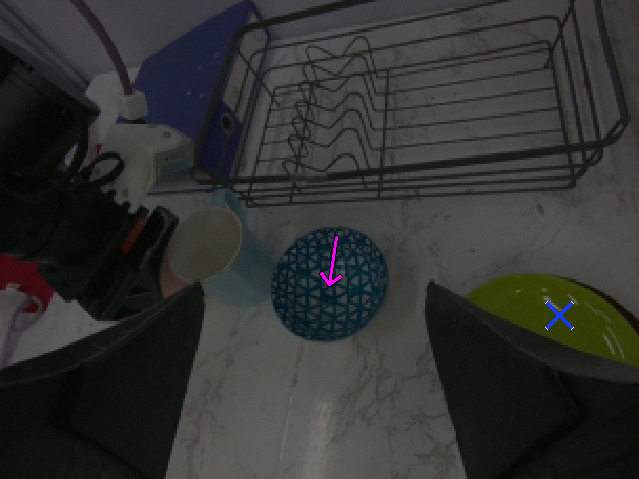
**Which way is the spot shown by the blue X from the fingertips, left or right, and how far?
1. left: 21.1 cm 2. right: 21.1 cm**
2. right: 21.1 cm

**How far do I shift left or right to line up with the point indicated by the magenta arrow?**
Right: 1.6 cm.

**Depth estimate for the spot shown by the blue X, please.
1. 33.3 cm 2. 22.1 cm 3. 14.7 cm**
1. 33.3 cm

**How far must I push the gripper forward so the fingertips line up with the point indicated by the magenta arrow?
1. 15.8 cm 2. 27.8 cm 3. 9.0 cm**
1. 15.8 cm

